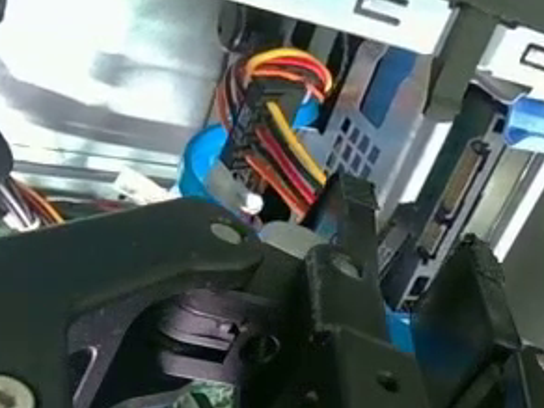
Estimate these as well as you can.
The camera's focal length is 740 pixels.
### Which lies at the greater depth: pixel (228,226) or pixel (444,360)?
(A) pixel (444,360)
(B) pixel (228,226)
A

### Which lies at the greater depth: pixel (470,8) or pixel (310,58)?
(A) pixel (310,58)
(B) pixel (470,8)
A

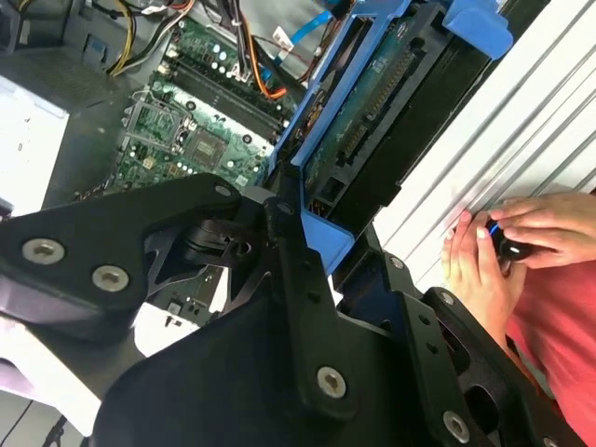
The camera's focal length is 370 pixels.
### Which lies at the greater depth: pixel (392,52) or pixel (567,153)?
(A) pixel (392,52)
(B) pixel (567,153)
B

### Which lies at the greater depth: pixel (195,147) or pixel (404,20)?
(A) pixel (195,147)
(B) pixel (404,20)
A

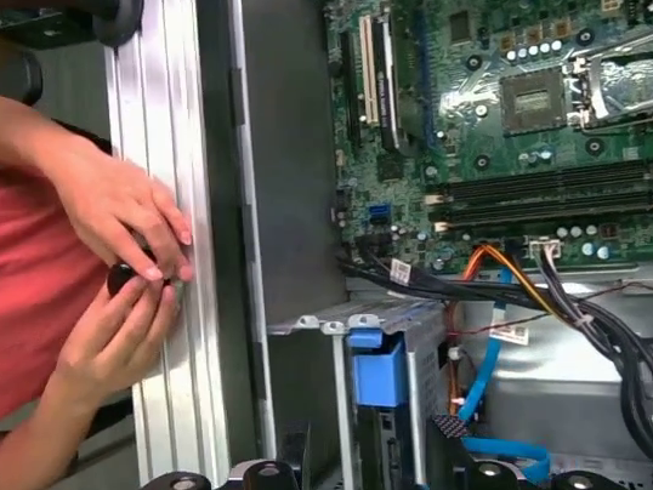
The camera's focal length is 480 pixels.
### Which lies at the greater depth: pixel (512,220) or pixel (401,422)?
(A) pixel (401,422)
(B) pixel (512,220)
B

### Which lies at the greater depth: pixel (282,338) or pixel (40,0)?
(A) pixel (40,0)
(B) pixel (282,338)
A

